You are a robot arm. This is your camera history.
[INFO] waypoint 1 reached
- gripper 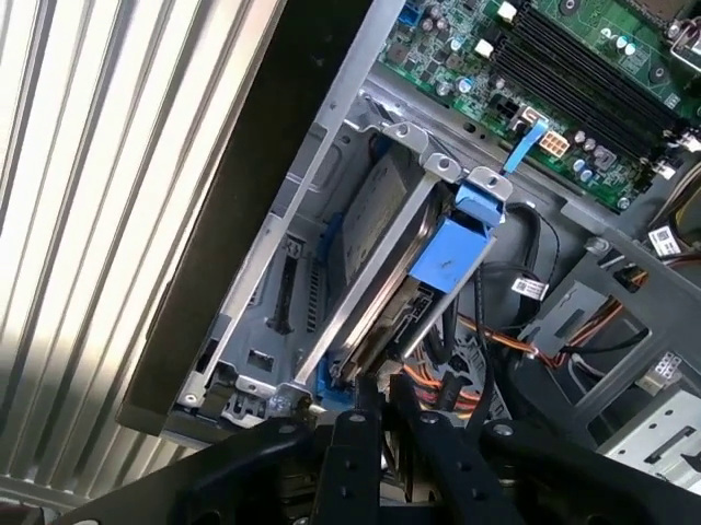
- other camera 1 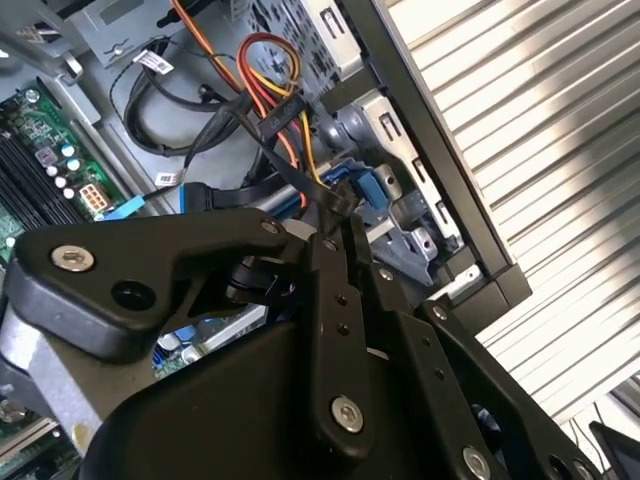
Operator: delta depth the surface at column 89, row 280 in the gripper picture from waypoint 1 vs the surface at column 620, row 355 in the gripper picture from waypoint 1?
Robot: 6.3 centimetres.
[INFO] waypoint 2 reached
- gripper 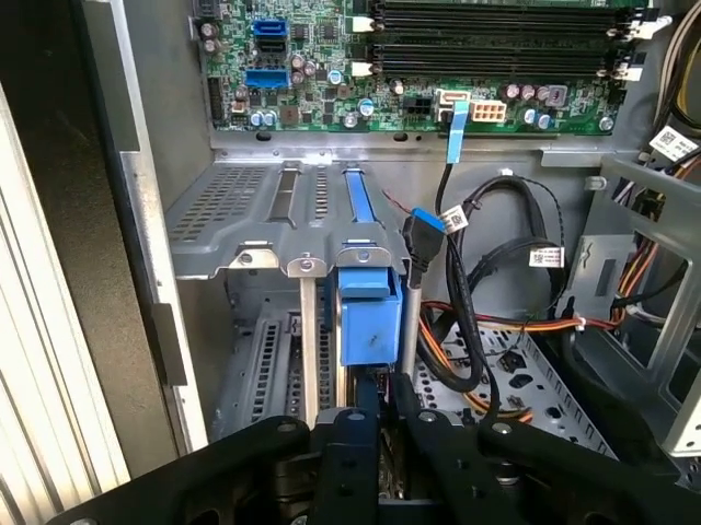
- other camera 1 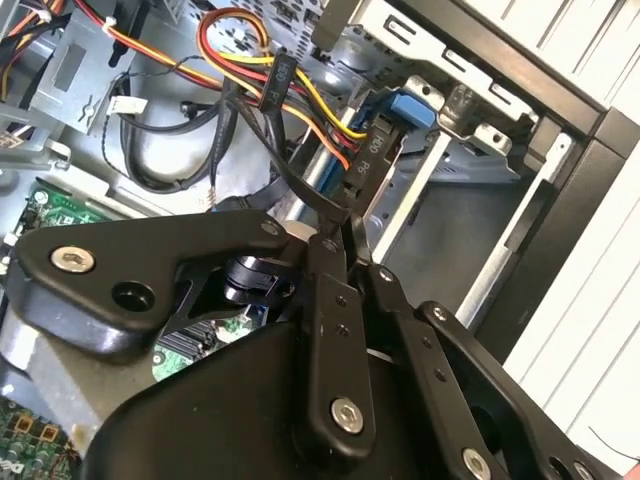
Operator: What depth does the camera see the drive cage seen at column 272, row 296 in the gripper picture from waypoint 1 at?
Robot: 25.0 centimetres.
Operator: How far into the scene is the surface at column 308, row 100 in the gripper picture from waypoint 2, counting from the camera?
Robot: 25.3 centimetres.
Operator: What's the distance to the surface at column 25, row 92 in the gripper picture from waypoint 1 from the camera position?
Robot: 28.5 centimetres.
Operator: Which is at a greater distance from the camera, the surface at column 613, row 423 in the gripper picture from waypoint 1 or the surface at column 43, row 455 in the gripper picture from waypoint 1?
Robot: The surface at column 43, row 455 in the gripper picture from waypoint 1.
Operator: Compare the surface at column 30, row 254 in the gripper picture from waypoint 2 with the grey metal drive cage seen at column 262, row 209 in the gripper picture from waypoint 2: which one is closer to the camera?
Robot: The surface at column 30, row 254 in the gripper picture from waypoint 2.
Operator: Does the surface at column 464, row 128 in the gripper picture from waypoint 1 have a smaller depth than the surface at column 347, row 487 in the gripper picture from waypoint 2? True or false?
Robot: False.
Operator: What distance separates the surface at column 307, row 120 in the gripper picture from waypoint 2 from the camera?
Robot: 25.7 centimetres.
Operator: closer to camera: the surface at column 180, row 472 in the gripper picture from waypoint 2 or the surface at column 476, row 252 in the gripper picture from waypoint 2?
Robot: The surface at column 180, row 472 in the gripper picture from waypoint 2.
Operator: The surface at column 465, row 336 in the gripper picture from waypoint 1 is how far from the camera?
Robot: 38.0 centimetres.
